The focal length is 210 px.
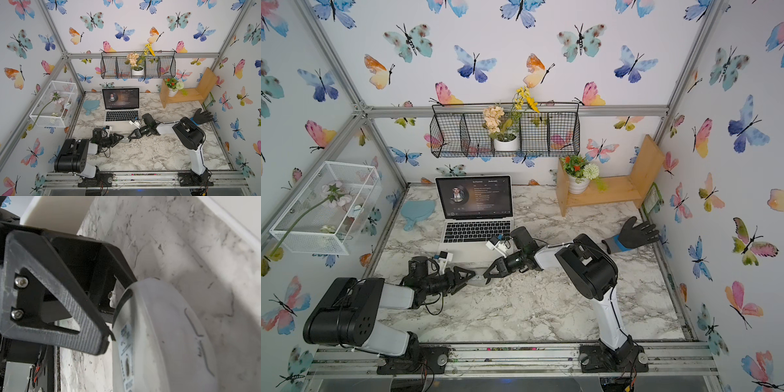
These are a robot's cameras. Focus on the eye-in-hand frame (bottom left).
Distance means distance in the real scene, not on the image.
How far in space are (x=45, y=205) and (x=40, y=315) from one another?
0.069 meters

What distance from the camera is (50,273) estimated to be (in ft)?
0.354

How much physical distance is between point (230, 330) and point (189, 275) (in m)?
0.046

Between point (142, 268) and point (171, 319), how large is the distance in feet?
0.320

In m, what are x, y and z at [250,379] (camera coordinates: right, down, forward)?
(0.056, 0.038, 0.102)

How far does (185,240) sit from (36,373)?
0.325m

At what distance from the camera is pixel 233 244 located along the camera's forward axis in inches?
4.97

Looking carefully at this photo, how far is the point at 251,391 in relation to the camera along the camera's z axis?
0.100 meters

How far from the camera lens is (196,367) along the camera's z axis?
0.308 feet

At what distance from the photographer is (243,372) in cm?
10.5

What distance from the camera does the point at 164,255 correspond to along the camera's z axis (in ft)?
0.571

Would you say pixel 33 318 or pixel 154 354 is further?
pixel 33 318

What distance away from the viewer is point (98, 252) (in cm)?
17.0

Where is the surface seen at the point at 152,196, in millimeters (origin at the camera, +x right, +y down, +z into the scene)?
(20, -86, 209)

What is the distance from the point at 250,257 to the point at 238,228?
1.5 centimetres

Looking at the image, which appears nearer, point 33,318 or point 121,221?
point 33,318

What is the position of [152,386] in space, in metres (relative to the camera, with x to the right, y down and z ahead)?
(0.009, 0.038, 0.089)

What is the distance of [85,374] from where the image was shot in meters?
0.236

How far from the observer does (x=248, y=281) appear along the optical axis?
11.4 centimetres

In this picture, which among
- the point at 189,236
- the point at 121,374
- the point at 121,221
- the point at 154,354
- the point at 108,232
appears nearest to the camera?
the point at 154,354

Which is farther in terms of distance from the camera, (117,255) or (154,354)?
(117,255)

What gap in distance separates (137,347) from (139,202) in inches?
6.60

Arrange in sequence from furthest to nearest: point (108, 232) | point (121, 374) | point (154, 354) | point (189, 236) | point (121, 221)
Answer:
point (108, 232)
point (121, 221)
point (189, 236)
point (121, 374)
point (154, 354)
